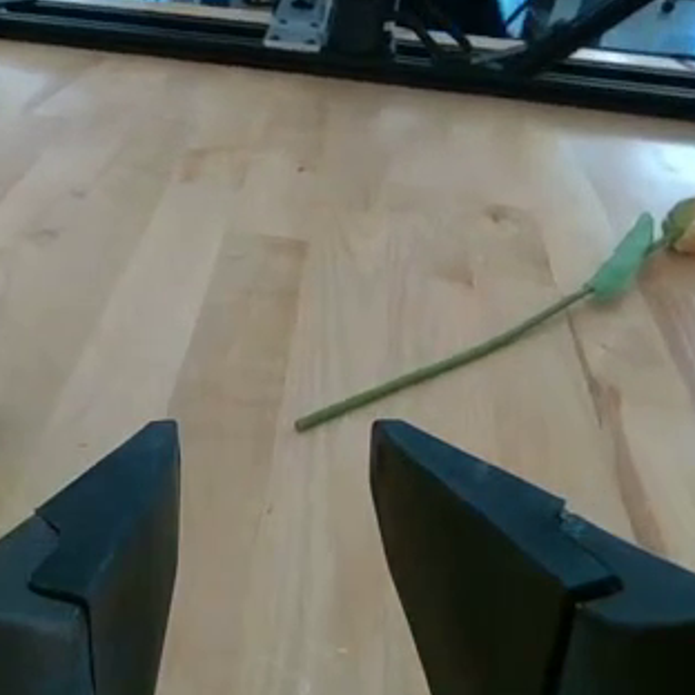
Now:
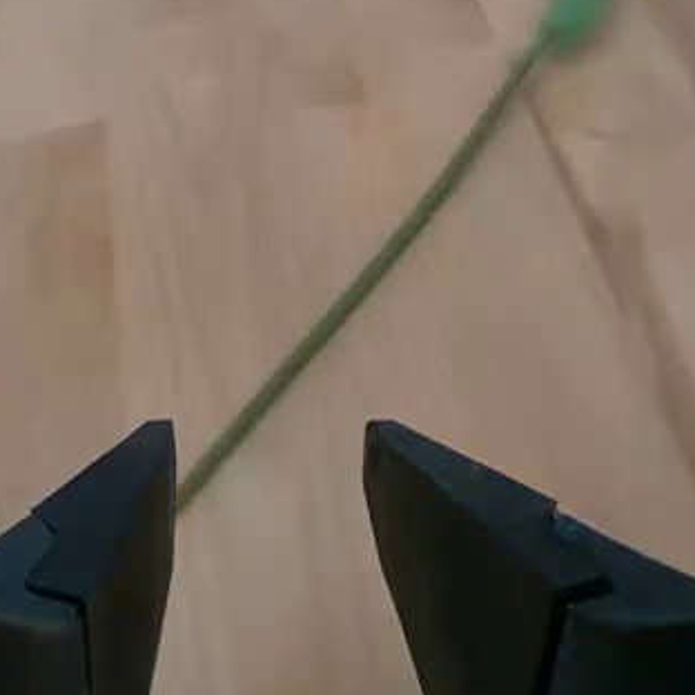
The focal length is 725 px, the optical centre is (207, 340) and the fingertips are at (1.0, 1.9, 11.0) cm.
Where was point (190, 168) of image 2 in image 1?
[356, 282]
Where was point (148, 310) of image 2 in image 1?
[313, 337]
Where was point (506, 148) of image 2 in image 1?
[550, 334]
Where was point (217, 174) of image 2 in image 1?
[371, 291]
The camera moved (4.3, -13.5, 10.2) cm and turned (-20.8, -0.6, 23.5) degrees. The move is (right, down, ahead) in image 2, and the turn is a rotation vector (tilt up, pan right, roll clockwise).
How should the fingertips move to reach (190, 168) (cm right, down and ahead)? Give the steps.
Same point in image 1: (356, 282)
Lens distortion: small
Without the rotation = (356, 282) rotated by (20.8, 0.6, -23.5) degrees = (284, -63)
Parallax in y = -63 - 168 = -231 px
Pixels from centre = -63 - 340 = -403 px
Depth = (focal length · move down - pixels from centre · move ahead) / parallax = (725 · (-13.5) - (-403) · 10.2) / (-231) = (-9787.5 - (-4110.6)) / (-231) = -5676.9 / (-231) = 24.6 cm
Right of the camera = (x - centre x) · depth / focal length = (190 - 207) · 24.6 / 725 = -0.6 cm
Down from the camera = (y - centre y) · depth / focal length = (168 - 340) · 24.6 / 725 = -5.8 cm
Offset = (right, down, depth) - fingertips = (-0.6, -5.8, 24.6) - (1.0, 1.9, 11.0) = (-1.6, -7.7, 13.6) cm
Is that point where the fingertips would close? no
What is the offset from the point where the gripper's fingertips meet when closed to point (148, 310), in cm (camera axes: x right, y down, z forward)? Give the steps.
Same point in image 1: (313, 337)
Lens distortion: small
Without the rotation = (313, 337) rotated by (20.8, 0.6, -23.5) degrees = (262, 20)
Parallax in y = 20 - 310 = -290 px
Pixels from centre = 20 - 340 = -320 px
Depth = (focal length · move down - pixels from centre · move ahead) / parallax = (725 · (-13.5) - (-320) · 10.2) / (-290) = (-9787.5 - (-3264)) / (-290) = -6523.5 / (-290) = 22.5 cm
Right of the camera = (x - centre x) · depth / focal length = (148 - 207) · 22.5 / 725 = -1.8 cm
Down from the camera = (y - centre y) · depth / focal length = (310 - 340) · 22.5 / 725 = -0.9 cm
Offset = (right, down, depth) - fingertips = (-1.8, -0.9, 22.5) - (1.0, 1.9, 11.0) = (-2.8, -2.8, 11.5) cm
Is that point where the fingertips would close? no
